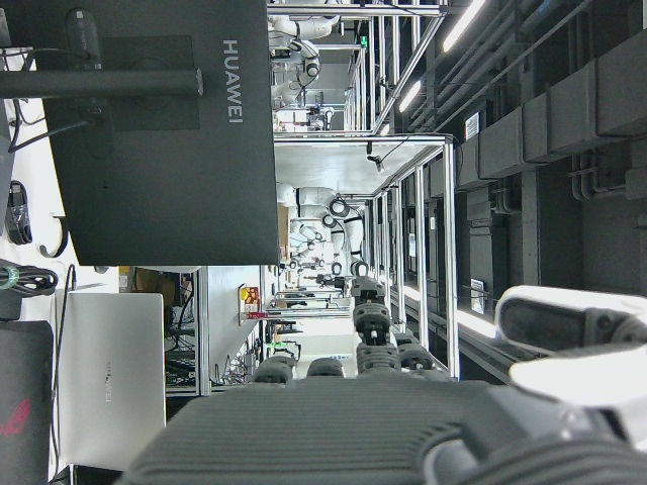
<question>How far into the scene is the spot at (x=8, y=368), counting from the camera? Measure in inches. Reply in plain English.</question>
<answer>The camera sees the spot at (x=8, y=368) at a depth of 25.1 inches.</answer>
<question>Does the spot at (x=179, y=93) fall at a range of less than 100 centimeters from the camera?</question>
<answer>yes</answer>
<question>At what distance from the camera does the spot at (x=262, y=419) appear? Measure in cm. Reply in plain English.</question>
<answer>The depth of the spot at (x=262, y=419) is 9.3 centimeters.</answer>
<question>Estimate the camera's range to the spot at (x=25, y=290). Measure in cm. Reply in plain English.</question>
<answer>The estimated depth of the spot at (x=25, y=290) from the camera is 63.9 centimeters.</answer>
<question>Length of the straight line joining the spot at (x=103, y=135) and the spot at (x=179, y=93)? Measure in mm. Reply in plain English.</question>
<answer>Going straight from the spot at (x=103, y=135) to the spot at (x=179, y=93) covers 144 millimeters.</answer>
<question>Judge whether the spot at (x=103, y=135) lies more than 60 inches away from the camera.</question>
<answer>no</answer>
